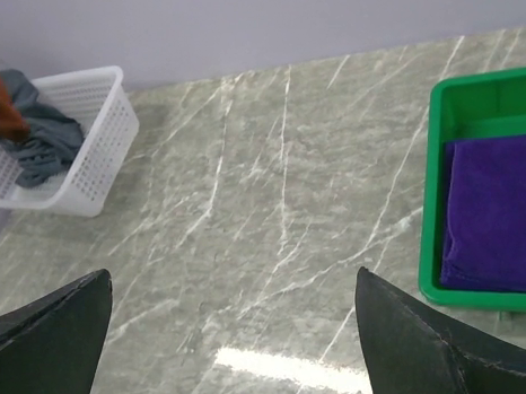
**Question:** Which side of the fingers is the cloth seen at (523, 202) on, and how far over?
**Answer:** Roughly 24.3 centimetres to the right.

**Question:** How far past the fingertips, in the pointing direction, is the cloth seen at (523, 202)?
**Answer:** About 18.0 centimetres.

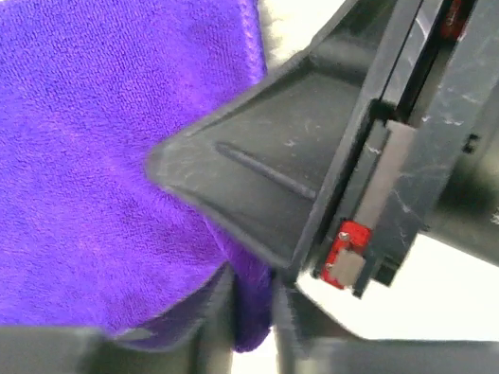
**Question:** Which side of the fingers is the towel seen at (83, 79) on, and how far over?
**Answer:** Roughly 6.7 centimetres to the left.

**Question:** How far past the fingertips, in the pointing direction, is the towel?
**Answer:** About 5.2 centimetres.

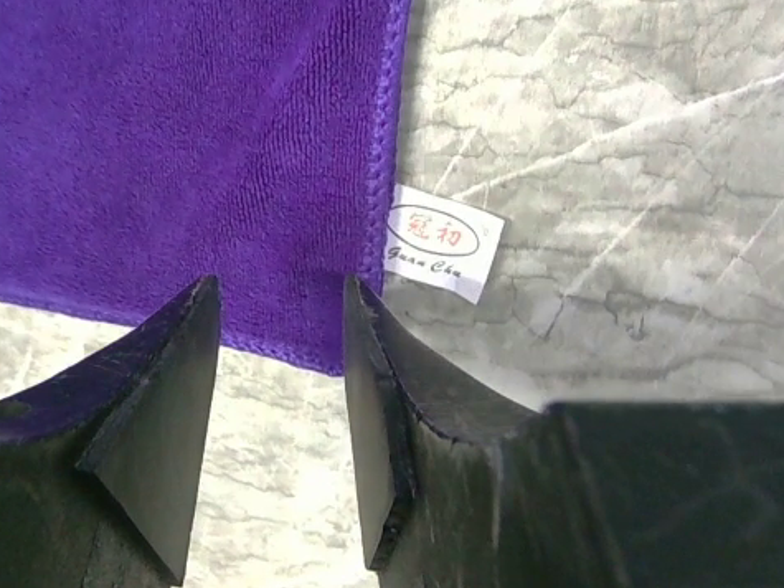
**Question:** Which side of the fingers is the towel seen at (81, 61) on, and how far over?
**Answer:** Roughly 5.6 centimetres to the left.

**Question:** How far past the fingertips, in the pointing direction, is the towel?
**Answer:** About 6.5 centimetres.

